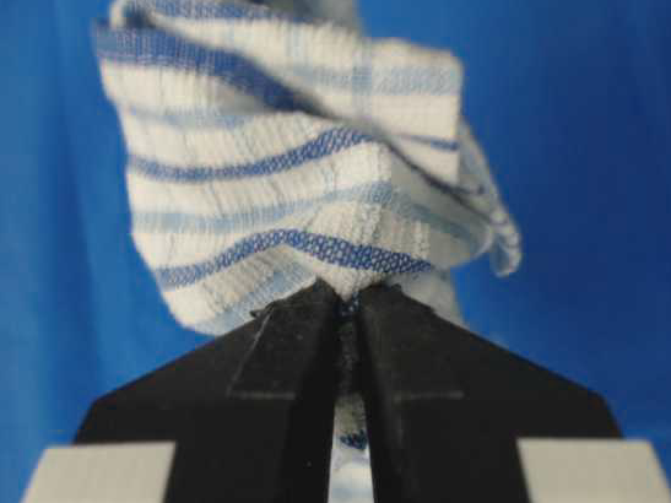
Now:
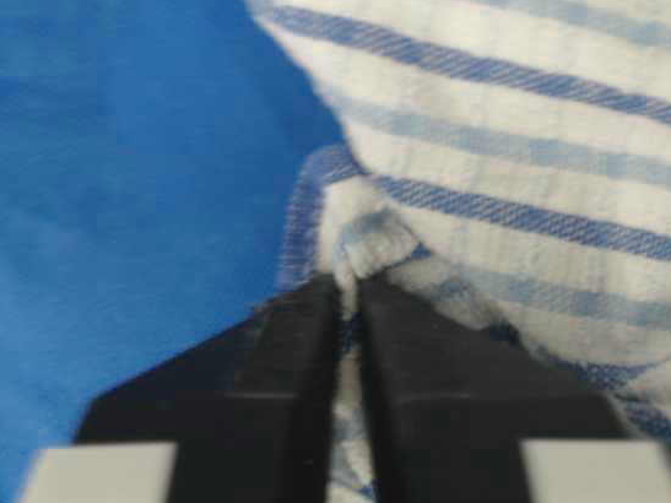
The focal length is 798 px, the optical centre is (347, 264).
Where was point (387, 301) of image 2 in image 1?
moved
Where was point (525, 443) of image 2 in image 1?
on the gripper
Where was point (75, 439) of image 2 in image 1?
on the gripper
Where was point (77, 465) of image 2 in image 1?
on the gripper
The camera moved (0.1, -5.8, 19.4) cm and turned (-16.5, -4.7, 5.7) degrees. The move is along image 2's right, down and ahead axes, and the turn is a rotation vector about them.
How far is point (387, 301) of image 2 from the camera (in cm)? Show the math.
Match in image 1: it moved, so can't triangulate
Depth ≈ 12.3 cm
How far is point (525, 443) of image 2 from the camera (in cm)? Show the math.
Match in image 1: it moves with the camera, so can't triangulate
Depth ≈ 8.1 cm
